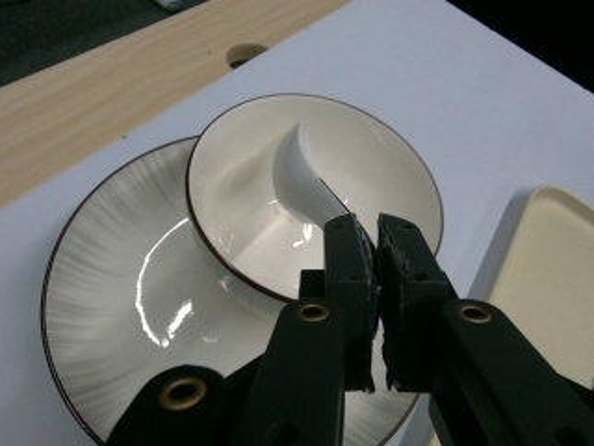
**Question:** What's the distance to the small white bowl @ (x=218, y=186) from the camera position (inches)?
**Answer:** 7.7

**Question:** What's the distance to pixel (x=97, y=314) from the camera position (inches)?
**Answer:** 7.4

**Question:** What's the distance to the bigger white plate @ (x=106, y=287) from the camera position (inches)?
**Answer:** 7.7

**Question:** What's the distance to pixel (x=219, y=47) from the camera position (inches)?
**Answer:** 14.2

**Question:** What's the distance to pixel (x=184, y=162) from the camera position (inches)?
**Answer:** 9.0

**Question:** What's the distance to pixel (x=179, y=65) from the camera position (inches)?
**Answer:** 13.2

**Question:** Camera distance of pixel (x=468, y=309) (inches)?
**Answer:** 2.8

